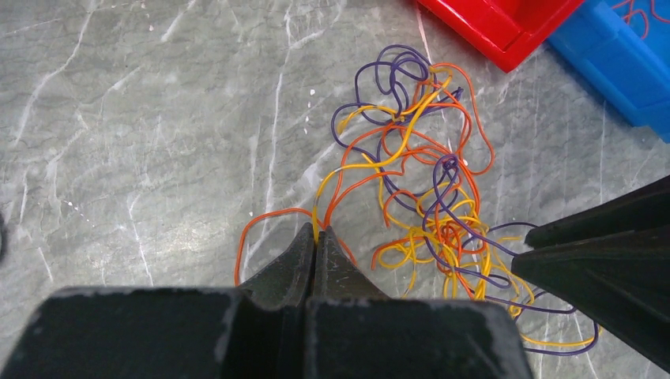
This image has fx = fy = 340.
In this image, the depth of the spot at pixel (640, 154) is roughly 316 mm.
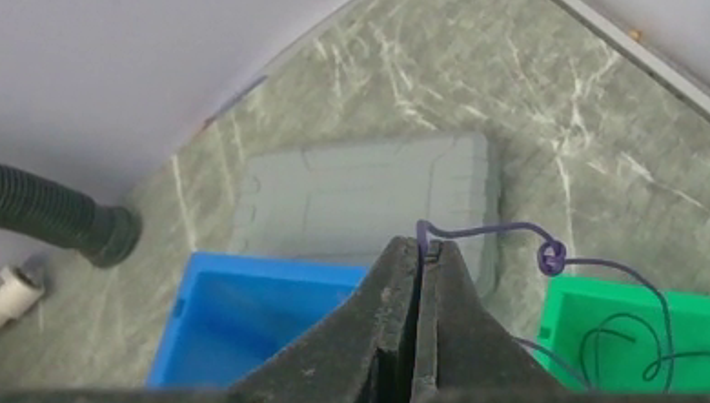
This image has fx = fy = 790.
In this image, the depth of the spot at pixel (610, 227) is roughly 525 mm.
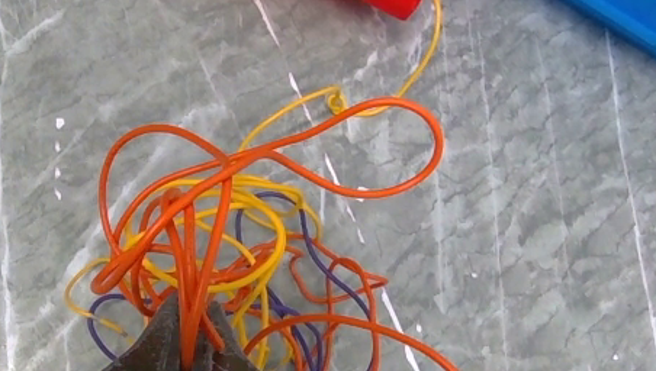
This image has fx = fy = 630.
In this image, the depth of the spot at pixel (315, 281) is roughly 255 mm.
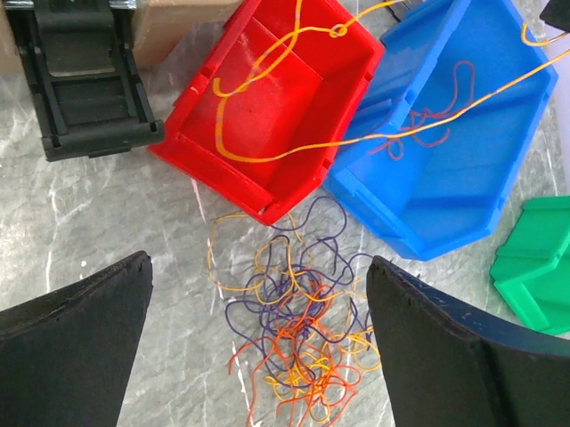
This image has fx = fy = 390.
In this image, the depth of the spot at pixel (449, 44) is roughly 431 mm.
